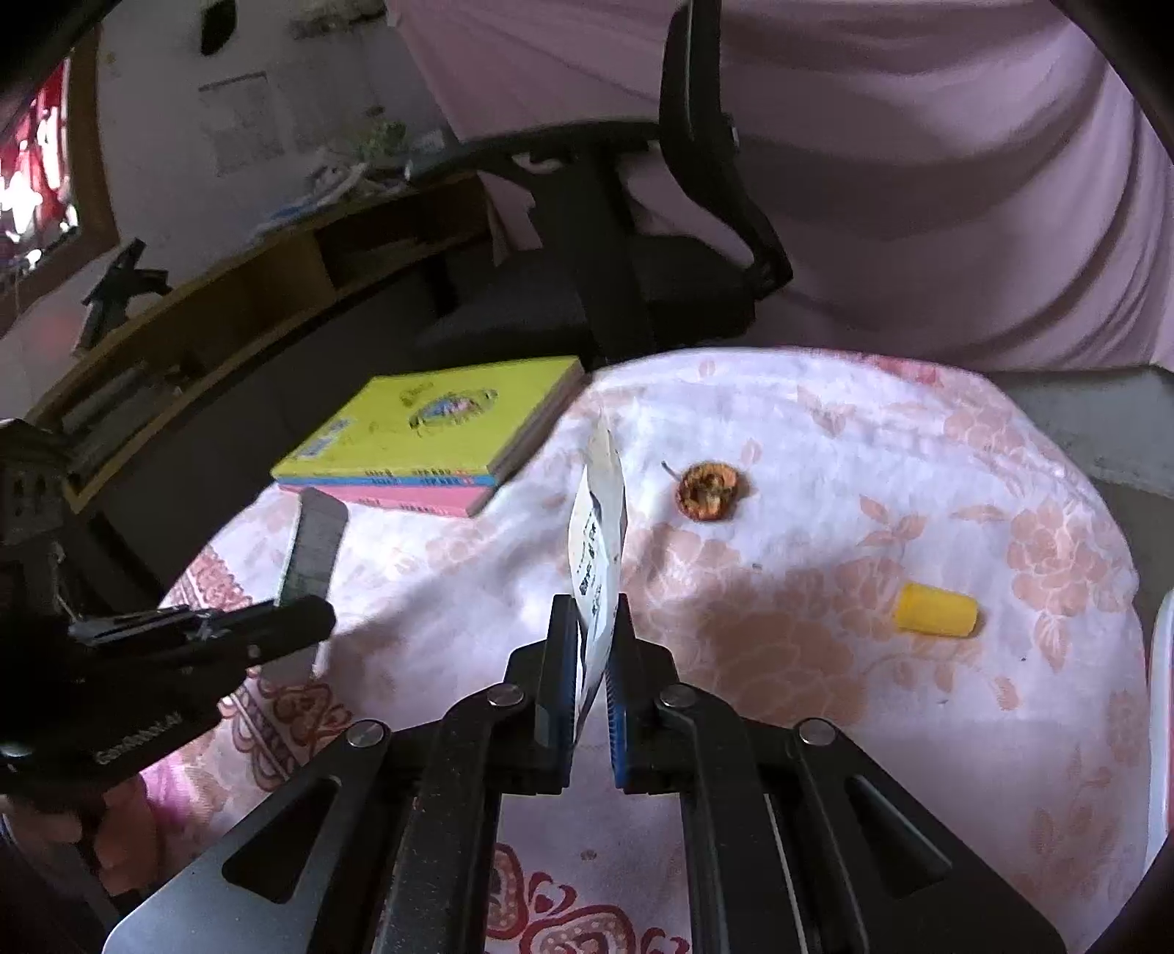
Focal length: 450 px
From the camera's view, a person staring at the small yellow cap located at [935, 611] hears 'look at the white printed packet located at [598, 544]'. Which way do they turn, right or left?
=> left
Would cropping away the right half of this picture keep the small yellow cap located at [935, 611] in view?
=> no
